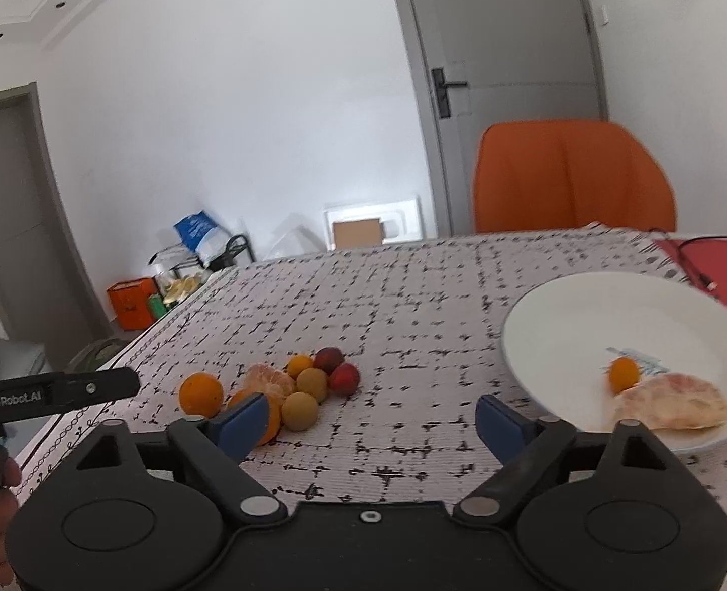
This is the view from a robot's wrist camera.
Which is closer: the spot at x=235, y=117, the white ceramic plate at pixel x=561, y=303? The white ceramic plate at pixel x=561, y=303
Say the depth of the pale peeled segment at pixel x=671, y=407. About 15.9cm
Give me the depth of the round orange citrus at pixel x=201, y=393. About 26.6cm
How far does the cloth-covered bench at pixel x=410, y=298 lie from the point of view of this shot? About 38.7cm
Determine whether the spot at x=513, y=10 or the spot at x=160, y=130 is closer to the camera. The spot at x=513, y=10
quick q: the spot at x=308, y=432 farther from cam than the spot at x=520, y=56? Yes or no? No
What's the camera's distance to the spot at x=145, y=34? About 147.8cm
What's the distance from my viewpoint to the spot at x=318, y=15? About 135.8cm
